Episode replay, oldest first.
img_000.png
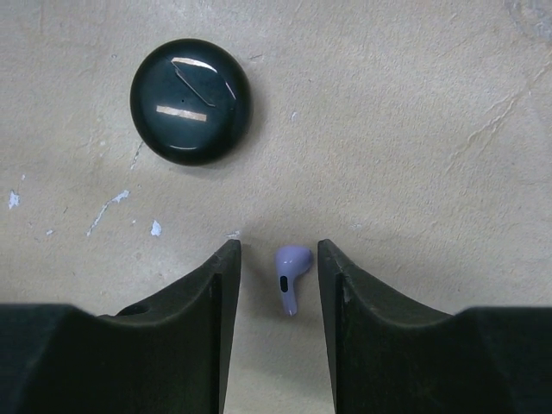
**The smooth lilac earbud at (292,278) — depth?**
About 150 mm

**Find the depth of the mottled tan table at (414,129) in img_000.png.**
About 143 mm

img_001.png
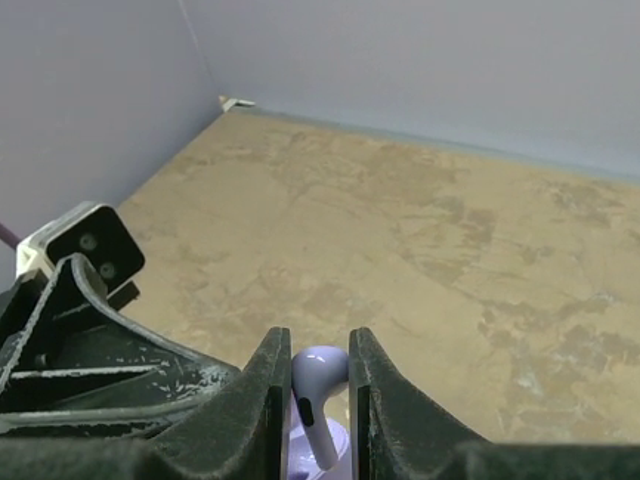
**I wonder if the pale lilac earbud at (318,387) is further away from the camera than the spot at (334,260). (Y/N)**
N

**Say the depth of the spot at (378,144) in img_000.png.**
About 145 mm

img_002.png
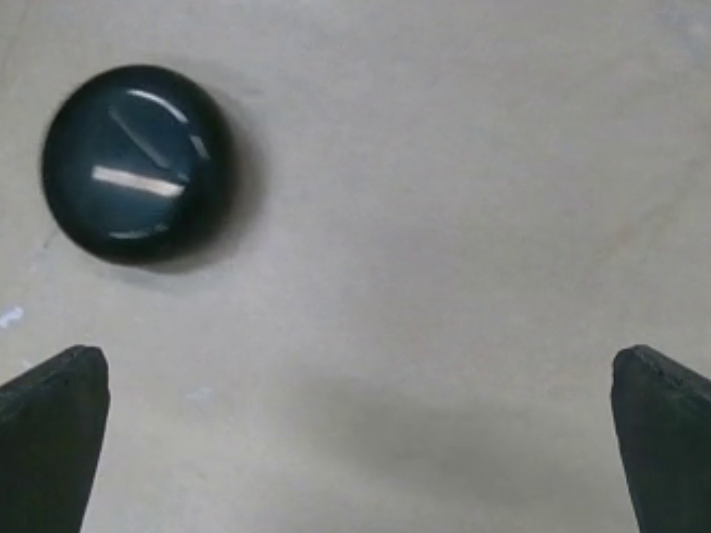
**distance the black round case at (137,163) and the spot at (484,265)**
About 86 mm

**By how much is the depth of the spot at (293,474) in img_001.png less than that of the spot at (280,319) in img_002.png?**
53 mm

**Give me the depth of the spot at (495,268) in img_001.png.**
About 512 mm

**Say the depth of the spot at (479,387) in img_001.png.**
About 431 mm

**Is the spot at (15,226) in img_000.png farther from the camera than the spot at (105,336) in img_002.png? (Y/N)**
N

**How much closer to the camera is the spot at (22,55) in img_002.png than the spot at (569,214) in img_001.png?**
306 mm

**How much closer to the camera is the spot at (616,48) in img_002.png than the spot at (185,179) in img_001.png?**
538 mm

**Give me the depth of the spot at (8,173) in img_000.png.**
About 159 mm

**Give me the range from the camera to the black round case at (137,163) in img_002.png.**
About 200 mm

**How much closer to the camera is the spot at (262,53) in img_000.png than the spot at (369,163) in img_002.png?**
69 mm

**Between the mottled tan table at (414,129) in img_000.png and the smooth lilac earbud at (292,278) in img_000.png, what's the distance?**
About 82 mm

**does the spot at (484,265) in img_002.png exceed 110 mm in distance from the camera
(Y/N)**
Y

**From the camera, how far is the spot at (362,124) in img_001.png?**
About 733 mm

